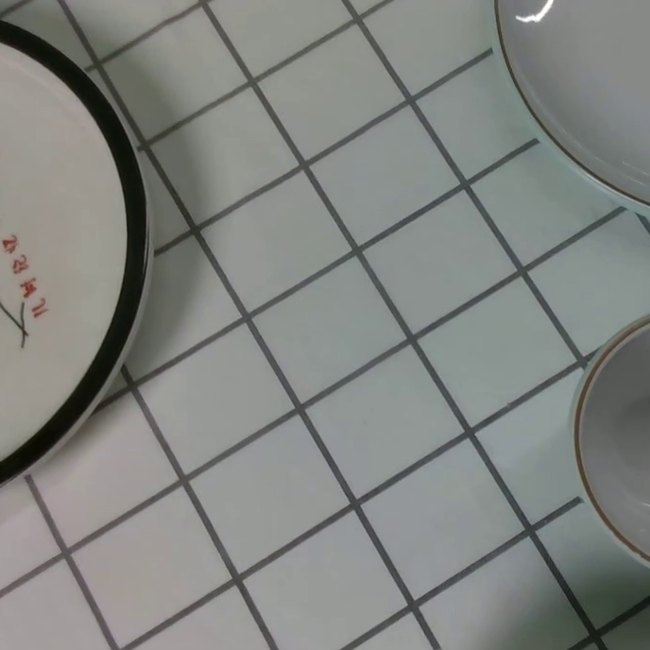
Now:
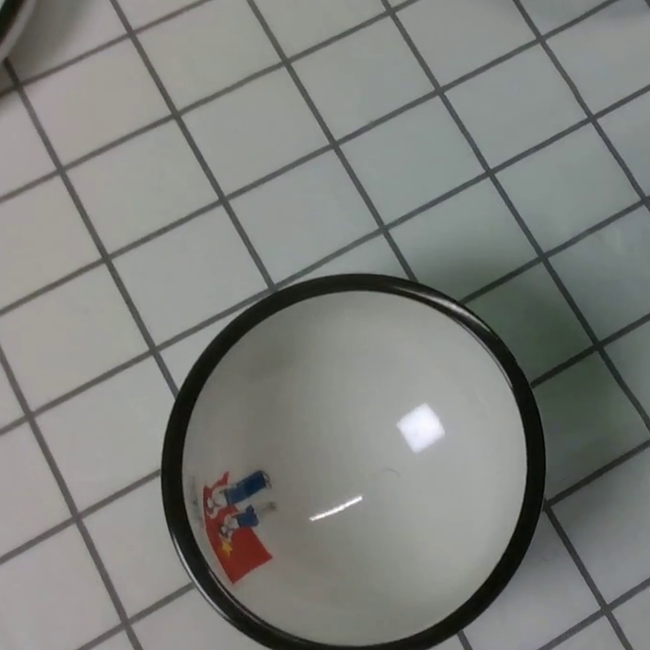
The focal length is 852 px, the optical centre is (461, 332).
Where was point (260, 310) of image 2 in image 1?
out of view
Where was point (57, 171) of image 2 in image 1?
[180, 481]
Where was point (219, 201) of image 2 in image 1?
[351, 506]
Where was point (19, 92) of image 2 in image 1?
[134, 393]
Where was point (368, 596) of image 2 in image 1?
out of view
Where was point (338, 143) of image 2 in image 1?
[471, 431]
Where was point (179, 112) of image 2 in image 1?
[303, 406]
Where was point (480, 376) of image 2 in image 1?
out of view
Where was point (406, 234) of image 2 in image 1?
[552, 536]
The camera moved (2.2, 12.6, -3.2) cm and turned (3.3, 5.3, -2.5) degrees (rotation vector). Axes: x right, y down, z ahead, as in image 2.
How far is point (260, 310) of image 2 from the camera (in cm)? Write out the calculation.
In image 1: out of view, so can't triangulate
Depth: about 26.1 cm
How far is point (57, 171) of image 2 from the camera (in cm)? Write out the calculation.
In image 1: (180, 481)
Lens distortion: small
Without the rotation = (180, 481) rotated by (-3.3, -5.3, 2.5) degrees = (78, 524)
Disparity in y = 524 - 171 = 353 px
Pixels from centre = 524 - 332 = 192 px
Depth = (focal length * move down - pixels from centre * move ahead) / disparity = (852 * 12.6 - 192 * (-3.2)) / 353 = (10735.2 - (-614.4)) / 353 = 11349.6 / 353 = 32.2 cm
